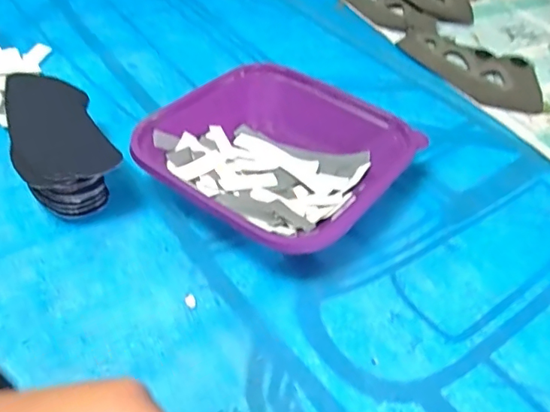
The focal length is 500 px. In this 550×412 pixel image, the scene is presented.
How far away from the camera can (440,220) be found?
40.6 cm

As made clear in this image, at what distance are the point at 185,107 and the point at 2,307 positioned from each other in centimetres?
21.0

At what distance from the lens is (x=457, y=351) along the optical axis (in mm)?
320

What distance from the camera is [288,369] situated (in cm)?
30.0

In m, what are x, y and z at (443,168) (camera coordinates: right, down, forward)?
(0.153, -0.034, 0.453)

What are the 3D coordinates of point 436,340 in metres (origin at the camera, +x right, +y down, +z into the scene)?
(0.105, 0.087, 0.324)

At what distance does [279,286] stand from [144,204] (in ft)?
0.41

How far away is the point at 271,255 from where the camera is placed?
36.2 cm

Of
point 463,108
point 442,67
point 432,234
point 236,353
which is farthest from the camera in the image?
point 442,67

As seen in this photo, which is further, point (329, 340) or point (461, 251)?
point (461, 251)

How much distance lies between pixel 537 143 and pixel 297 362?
13.68 inches

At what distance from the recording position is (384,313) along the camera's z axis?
0.34 meters

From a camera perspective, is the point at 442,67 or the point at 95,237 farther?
the point at 442,67

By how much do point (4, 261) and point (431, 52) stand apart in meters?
0.52

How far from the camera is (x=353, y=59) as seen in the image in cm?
59.9

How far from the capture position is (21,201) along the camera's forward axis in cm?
38.0

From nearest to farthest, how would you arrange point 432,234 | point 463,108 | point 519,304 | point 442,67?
1. point 519,304
2. point 432,234
3. point 463,108
4. point 442,67

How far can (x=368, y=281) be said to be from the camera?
354 millimetres

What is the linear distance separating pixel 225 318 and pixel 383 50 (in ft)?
1.41

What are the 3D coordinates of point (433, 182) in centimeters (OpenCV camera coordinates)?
(13.9, -2.1, 43.9)

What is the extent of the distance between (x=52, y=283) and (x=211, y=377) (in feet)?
0.41

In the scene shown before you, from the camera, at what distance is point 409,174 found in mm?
443

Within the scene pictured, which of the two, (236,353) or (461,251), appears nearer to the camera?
(236,353)
